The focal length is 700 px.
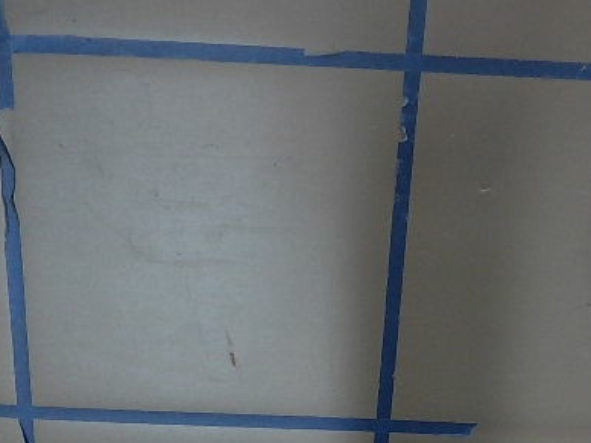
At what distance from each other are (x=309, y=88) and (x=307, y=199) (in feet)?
0.219

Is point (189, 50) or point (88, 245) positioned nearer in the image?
point (189, 50)

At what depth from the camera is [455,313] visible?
0.452 m

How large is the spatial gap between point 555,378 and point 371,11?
26.5 cm

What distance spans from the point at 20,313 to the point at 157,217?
111 millimetres

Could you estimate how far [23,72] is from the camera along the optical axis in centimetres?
42.5

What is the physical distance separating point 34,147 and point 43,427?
18.8 centimetres

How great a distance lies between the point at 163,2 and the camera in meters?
0.414

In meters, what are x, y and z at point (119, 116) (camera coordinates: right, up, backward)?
(-0.105, 0.063, -0.429)

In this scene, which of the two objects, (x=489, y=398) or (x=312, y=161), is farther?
(x=489, y=398)

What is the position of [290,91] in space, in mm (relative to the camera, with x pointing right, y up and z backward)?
(-3, 77, -424)

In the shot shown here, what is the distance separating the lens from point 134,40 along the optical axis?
1.376ft

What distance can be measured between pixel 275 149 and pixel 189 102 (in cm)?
5.8

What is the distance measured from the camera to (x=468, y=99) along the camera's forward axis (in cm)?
42.2

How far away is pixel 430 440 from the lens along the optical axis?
472 millimetres

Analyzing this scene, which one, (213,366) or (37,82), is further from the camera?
(213,366)

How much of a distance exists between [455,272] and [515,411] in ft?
0.358

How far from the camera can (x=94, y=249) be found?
1.471ft

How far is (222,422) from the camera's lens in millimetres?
473

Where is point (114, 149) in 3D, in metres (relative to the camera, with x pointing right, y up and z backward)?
(-0.109, 0.043, -0.434)

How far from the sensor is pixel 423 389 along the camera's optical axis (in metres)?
0.464
